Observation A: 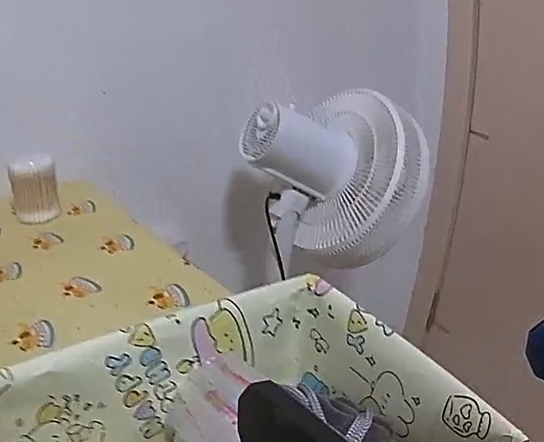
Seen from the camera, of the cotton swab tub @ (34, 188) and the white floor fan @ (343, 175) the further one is the white floor fan.
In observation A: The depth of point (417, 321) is 138.2 centimeters.
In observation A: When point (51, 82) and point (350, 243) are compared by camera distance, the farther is point (350, 243).
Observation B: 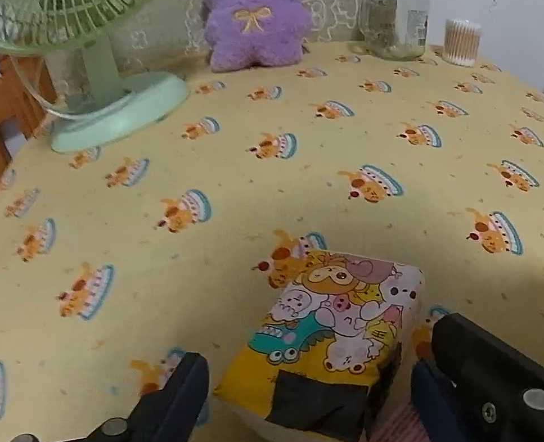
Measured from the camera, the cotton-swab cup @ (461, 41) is 40.4 centimeters away.
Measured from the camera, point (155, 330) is 14.7 centimeters away.
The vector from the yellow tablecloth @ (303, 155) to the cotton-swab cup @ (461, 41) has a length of 37.2 centimeters.
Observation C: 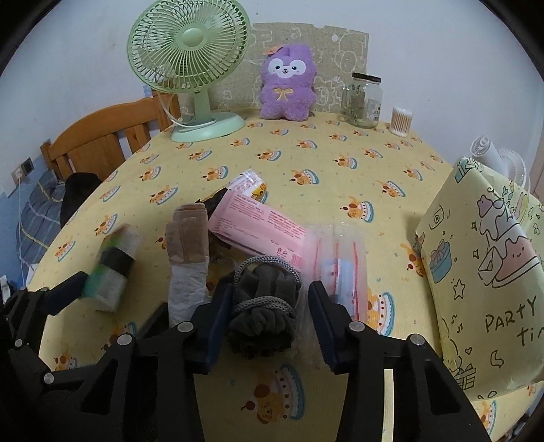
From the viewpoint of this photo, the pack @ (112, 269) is 12.0 centimeters away.
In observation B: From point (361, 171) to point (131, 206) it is 15.4 centimeters.
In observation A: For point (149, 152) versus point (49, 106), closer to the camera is point (49, 106).
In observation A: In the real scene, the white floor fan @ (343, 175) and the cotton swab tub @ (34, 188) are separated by 43.1 centimeters, point to point.
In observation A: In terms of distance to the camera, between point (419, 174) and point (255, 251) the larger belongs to point (255, 251).
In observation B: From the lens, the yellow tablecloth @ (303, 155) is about 24.1 centimeters away.
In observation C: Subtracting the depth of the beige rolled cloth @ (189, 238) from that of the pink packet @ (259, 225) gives 2.8 centimeters.
